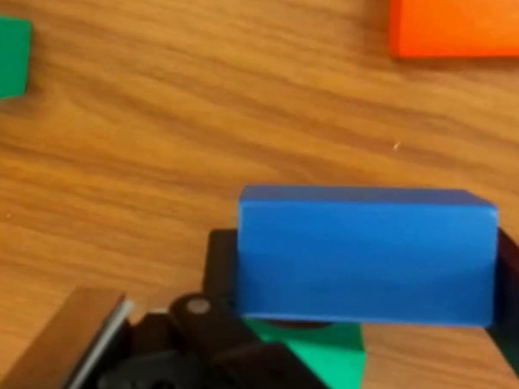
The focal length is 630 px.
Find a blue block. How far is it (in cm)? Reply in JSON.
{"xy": [367, 261], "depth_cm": 15.2}
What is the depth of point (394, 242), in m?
0.151
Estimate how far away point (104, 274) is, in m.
0.261
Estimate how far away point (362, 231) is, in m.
0.151
